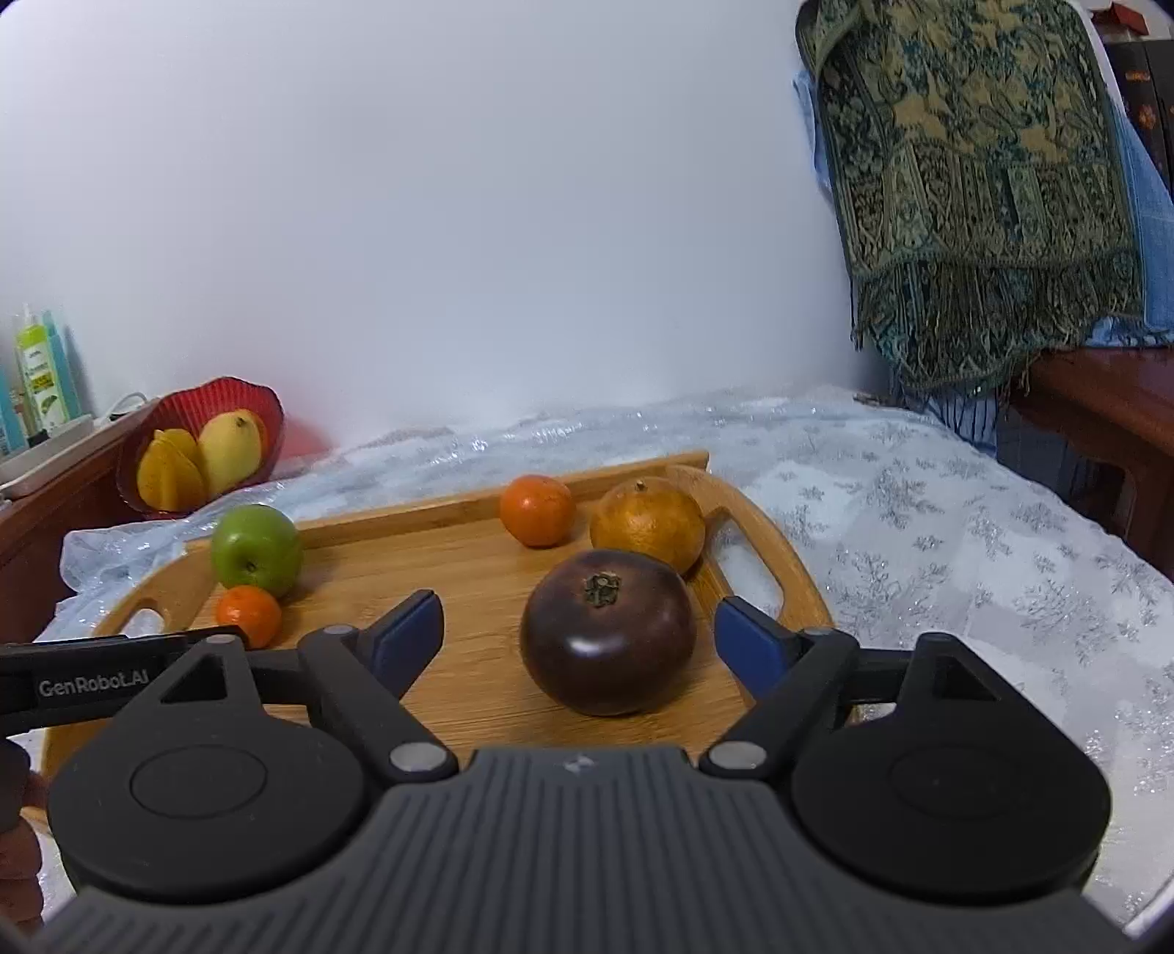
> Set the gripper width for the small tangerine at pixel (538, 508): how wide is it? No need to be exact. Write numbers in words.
four centimetres
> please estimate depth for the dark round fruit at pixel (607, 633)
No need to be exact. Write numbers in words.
seventeen centimetres
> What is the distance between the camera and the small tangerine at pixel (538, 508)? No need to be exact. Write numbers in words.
twenty-nine centimetres
